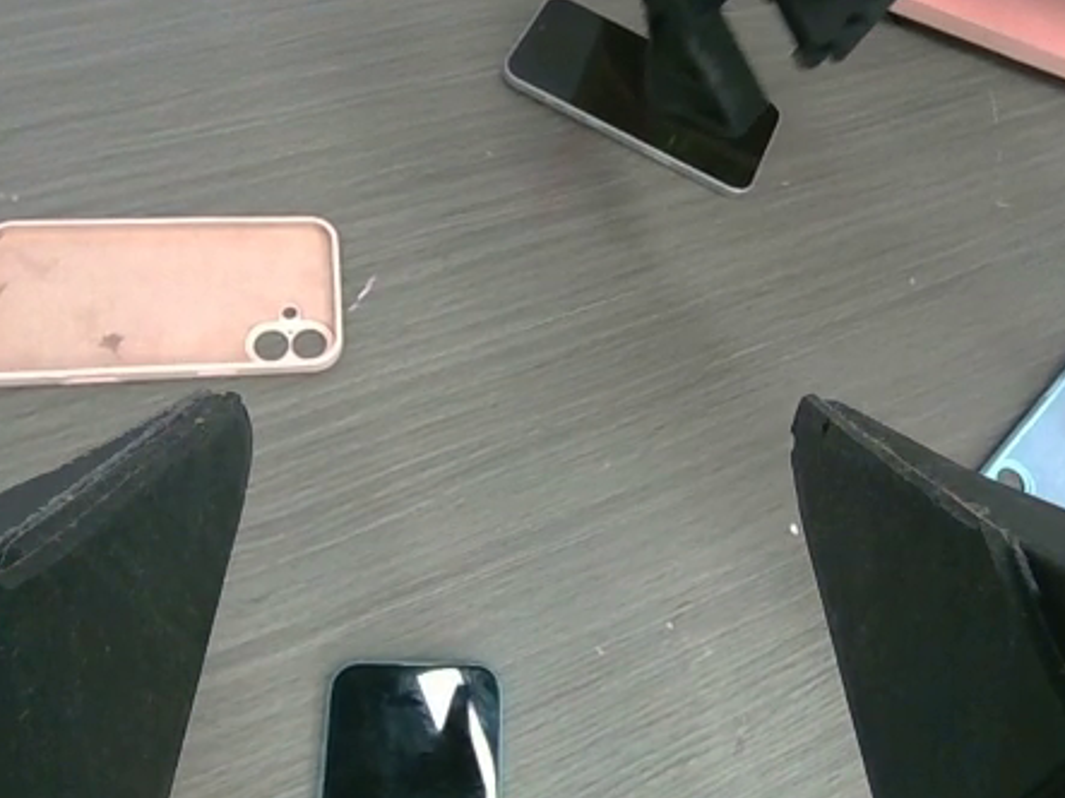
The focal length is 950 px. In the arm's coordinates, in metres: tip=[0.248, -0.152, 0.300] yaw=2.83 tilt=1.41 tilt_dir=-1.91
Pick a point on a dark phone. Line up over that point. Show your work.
Dark phone: at (412, 731)
Going straight down, the gripper lands at: (406, 687)
Gap right in the picture: about 0.003 m
Gap up in the picture: about -0.017 m
Picture right, in the arm's axes = (cos(yaw), sin(yaw)) = (cos(2.83), sin(2.83)) = (-0.952, 0.307)
Picture up, in the arm's axes = (-sin(yaw), cos(yaw)) = (-0.307, -0.952)
Move = gap right * picture right + gap up * picture up = 0.003 * (-0.952, 0.307) + (-0.017) * (-0.307, -0.952) = (0.002, 0.017) m
Goal = tip + move = (0.248, -0.152) + (0.002, 0.017) = (0.250, -0.135) m
Distance to move = sqrt(0.002^2 + 0.017^2) = 0.017 m
Lined up already (within 0.02 m)? 0.017 < 0.02, so yes
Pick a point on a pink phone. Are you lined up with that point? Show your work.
Pink phone: at (82, 301)
Going straight down, the gripper lands at: (406, 687)
Gap right in the picture: about -0.162 m
Gap up in the picture: about 0.163 m
Picture right, in the arm's axes = (cos(yaw), sin(yaw)) = (cos(2.83), sin(2.83)) = (-0.952, 0.307)
Picture up, in the arm's axes = (-sin(yaw), cos(yaw)) = (-0.307, -0.952)
Move = gap right * picture right + gap up * picture up = -0.162 * (-0.952, 0.307) + 0.163 * (-0.307, -0.952) = (0.104, -0.205) m
Goal = tip + move = (0.248, -0.152) + (0.104, -0.205) = (0.352, -0.357) m
Distance to move = sqrt(0.104^2 + (-0.205)^2) = 0.230 m
Lined up (within 0.02 m)? 0.230 >= 0.02, so no
